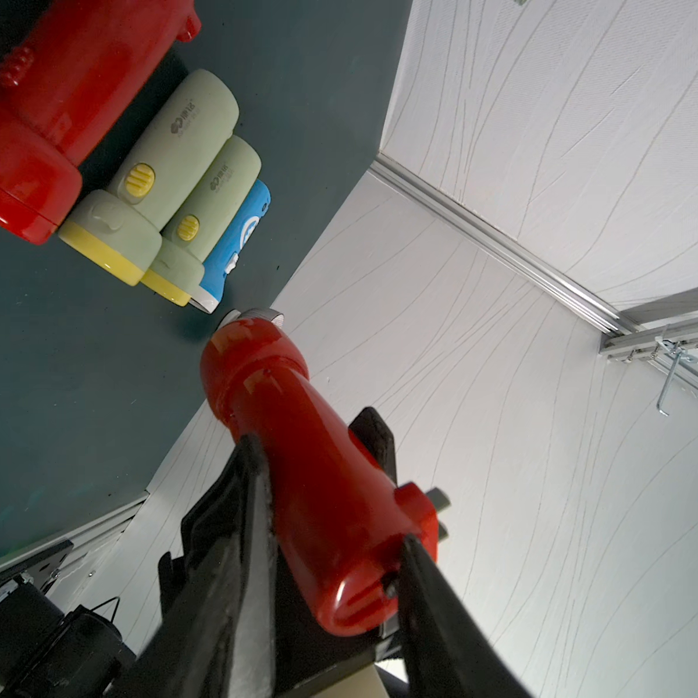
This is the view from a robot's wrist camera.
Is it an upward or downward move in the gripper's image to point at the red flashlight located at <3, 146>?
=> up
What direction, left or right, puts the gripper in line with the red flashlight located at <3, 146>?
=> left
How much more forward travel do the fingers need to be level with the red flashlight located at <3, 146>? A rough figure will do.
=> 84 millimetres
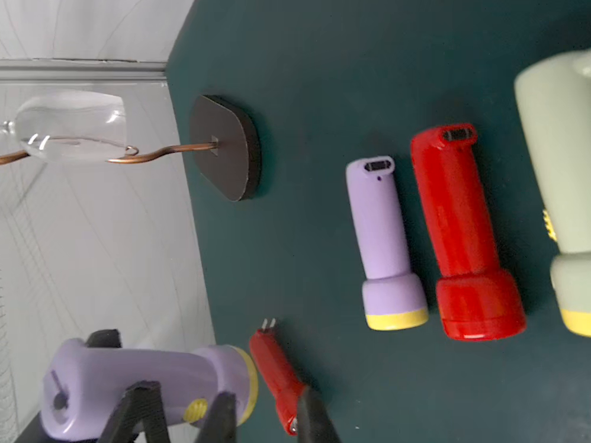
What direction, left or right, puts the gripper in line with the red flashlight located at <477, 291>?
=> right
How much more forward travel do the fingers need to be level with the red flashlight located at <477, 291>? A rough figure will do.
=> 119 millimetres
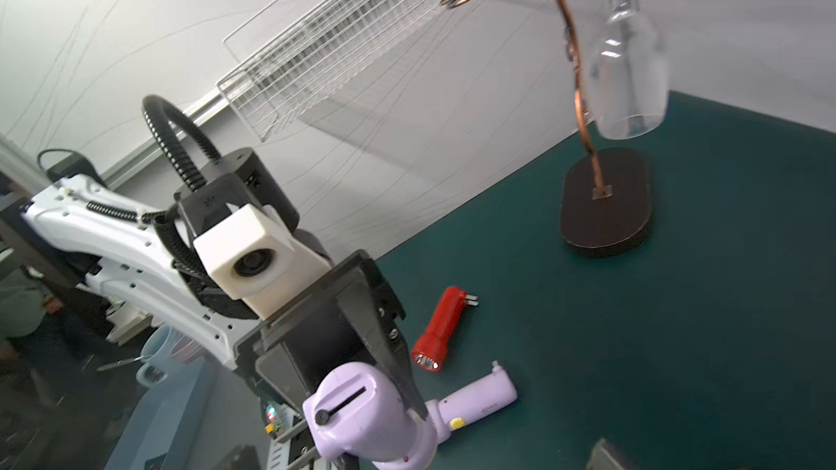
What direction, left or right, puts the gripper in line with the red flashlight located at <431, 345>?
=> right
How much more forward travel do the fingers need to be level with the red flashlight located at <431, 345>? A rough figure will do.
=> 333 millimetres
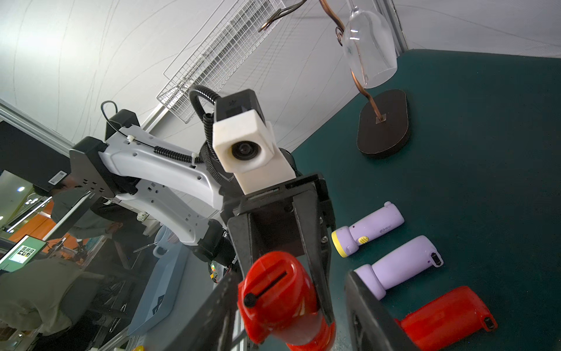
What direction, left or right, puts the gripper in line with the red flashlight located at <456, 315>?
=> right
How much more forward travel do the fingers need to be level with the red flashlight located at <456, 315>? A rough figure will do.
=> 64 millimetres
